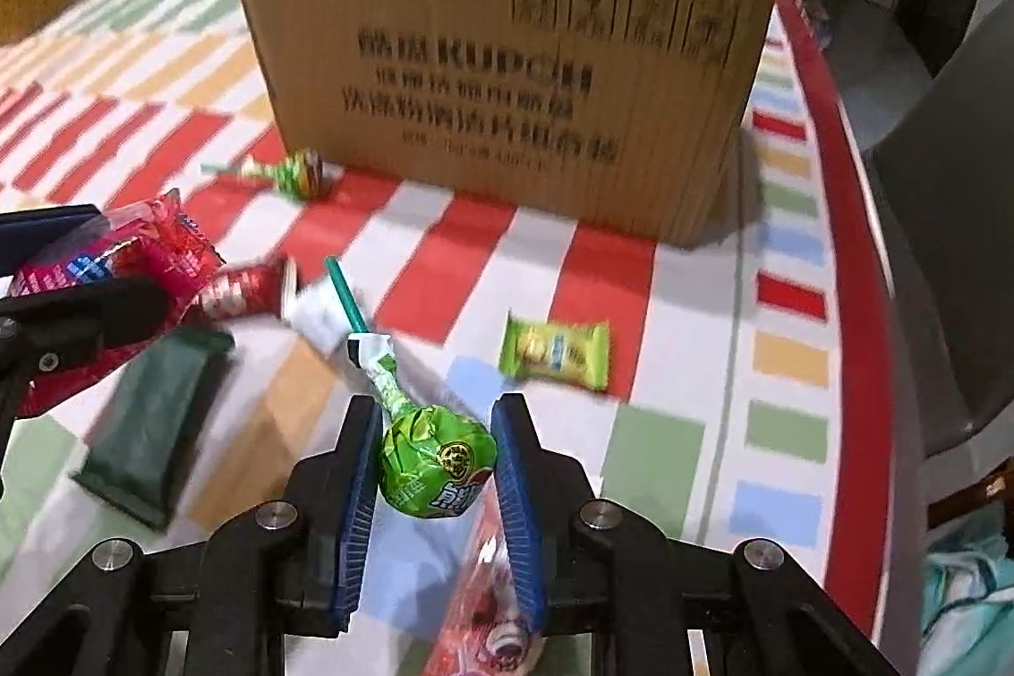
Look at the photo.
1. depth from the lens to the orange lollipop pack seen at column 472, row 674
0.136 m.
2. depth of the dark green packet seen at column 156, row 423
0.197 m.
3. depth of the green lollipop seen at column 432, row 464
0.102 m.
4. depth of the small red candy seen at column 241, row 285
0.233 m.
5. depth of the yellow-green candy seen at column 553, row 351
0.207 m.
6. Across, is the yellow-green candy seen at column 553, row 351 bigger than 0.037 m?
Nope.
